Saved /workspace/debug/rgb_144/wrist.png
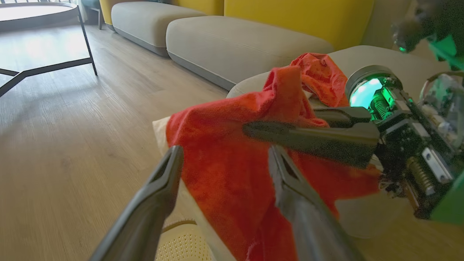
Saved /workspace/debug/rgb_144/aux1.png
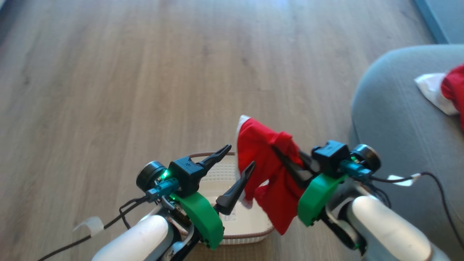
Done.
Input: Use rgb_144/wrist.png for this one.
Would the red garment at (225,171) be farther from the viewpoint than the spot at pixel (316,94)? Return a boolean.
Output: false
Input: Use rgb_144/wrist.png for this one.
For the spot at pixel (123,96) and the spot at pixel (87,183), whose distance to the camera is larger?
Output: the spot at pixel (123,96)
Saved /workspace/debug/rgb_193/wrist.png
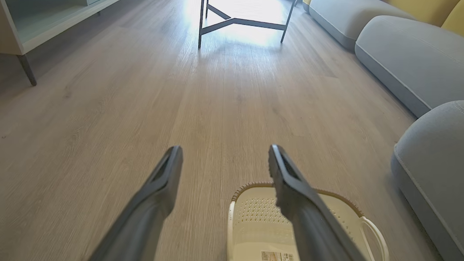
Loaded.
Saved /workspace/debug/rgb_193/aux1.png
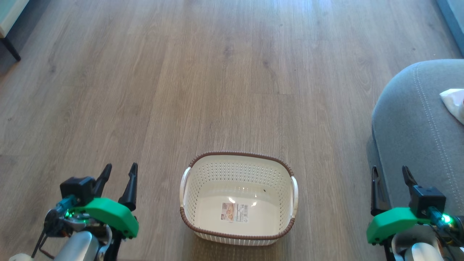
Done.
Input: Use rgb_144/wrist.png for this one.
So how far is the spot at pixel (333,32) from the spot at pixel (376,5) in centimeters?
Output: Just about 41.2 cm.
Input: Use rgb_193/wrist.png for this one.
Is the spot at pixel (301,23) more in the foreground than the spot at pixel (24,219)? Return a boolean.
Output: false
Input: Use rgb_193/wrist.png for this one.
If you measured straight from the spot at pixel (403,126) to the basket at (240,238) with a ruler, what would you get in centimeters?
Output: 102.4 cm
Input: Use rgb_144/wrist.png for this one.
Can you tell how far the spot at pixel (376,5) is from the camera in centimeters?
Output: Approximately 144.1 cm.
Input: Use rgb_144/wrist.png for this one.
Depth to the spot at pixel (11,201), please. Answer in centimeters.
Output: Roughly 70.9 cm from the viewpoint.
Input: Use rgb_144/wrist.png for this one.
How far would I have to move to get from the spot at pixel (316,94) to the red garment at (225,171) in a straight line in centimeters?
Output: roughly 49.7 cm
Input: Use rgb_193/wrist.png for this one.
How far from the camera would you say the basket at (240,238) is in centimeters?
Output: Somewhere near 55.1 cm.
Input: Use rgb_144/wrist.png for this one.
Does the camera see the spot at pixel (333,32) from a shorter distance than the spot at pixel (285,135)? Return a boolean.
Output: false
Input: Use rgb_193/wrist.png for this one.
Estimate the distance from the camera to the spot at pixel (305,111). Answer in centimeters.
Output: Approximately 104.7 cm.
